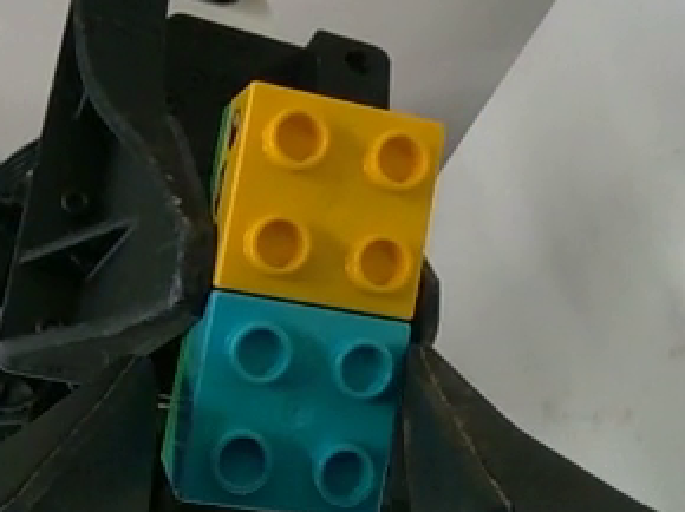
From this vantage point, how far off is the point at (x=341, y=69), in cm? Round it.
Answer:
About 24 centimeters from the camera.
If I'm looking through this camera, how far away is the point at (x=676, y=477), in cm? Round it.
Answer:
Its depth is about 35 centimeters.
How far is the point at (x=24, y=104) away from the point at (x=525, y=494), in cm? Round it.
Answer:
Close to 63 centimeters.
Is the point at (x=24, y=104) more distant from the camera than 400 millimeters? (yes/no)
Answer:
Yes
